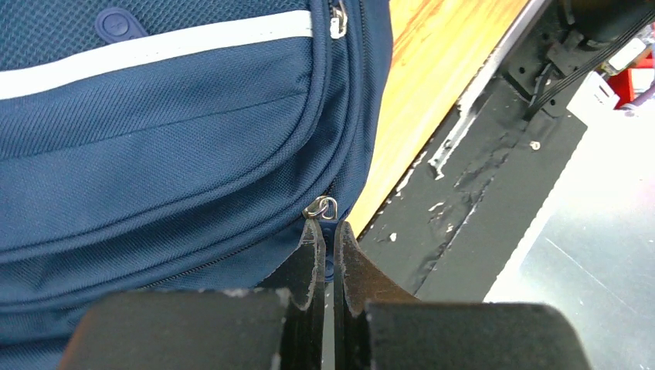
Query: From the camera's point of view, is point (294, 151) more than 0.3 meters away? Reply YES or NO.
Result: NO
